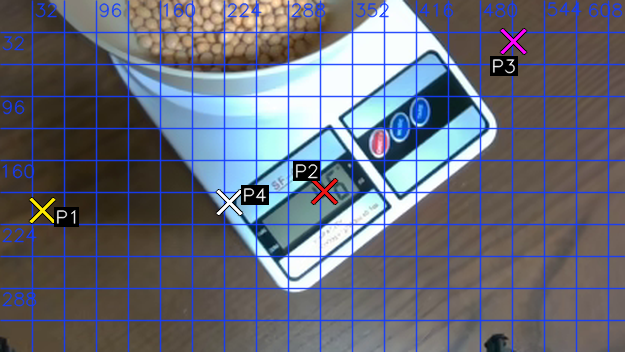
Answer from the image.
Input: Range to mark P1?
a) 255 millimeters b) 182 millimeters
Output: a)
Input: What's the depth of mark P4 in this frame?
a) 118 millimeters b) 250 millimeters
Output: b)
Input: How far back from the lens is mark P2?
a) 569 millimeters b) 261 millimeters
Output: b)
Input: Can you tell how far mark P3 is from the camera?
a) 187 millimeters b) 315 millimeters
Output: b)
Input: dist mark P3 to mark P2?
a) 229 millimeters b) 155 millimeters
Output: b)
